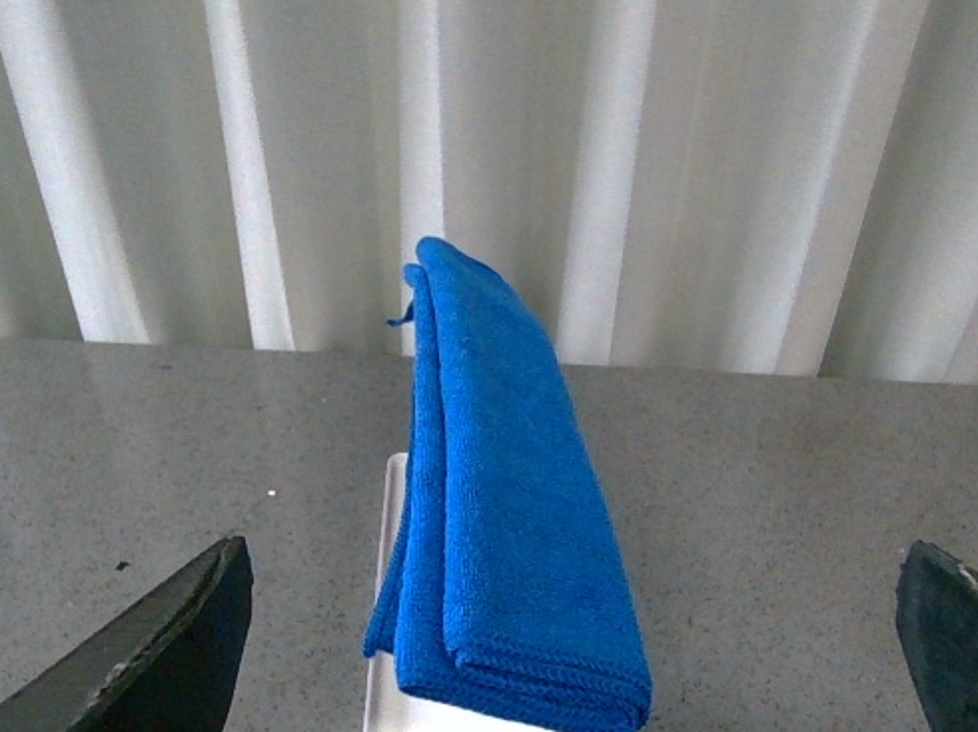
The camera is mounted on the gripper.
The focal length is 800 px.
Teleop check — nudging the hand 16 inches forward, would it still be short of the towel seen at <505, 495>?
=> No.
